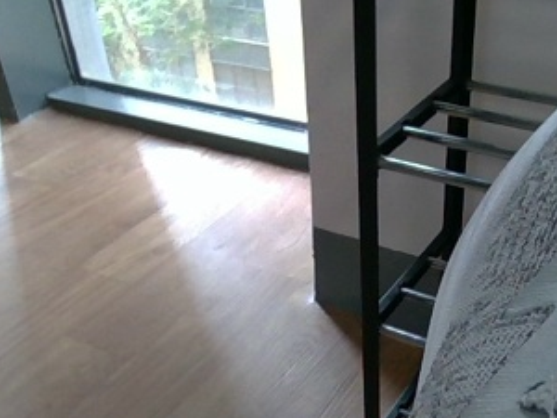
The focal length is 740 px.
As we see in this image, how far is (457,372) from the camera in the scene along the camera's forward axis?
101 millimetres

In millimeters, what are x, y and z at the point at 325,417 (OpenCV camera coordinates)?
(58, 255, 887)

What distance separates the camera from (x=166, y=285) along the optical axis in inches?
46.75

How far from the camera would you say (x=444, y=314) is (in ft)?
0.431

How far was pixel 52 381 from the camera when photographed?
0.999 meters

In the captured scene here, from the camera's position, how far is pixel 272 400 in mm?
925

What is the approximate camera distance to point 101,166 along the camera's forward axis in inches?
63.34

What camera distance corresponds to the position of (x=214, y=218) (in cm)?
136.8

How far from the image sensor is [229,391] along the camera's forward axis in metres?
0.948

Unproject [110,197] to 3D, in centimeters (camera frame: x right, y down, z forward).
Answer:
(-31.6, -1.7, 147.2)

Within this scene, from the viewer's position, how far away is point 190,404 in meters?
0.933

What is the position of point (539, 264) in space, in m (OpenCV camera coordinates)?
(0.043, 0.009, 0.119)
